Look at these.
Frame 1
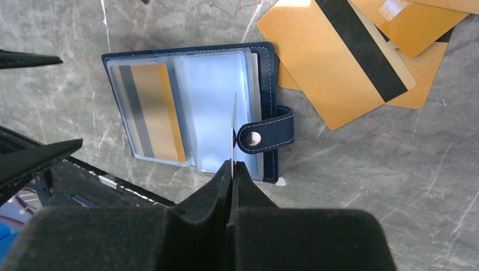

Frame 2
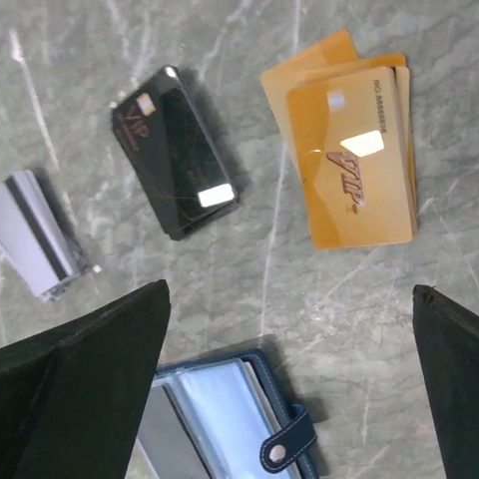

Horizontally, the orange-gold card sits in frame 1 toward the right.
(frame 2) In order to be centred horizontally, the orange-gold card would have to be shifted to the left.
